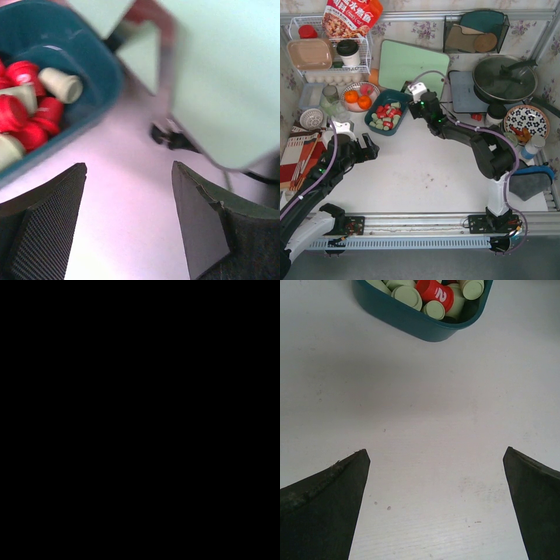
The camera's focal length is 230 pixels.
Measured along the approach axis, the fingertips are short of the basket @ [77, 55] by 0.192 m.
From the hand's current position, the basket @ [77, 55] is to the left.
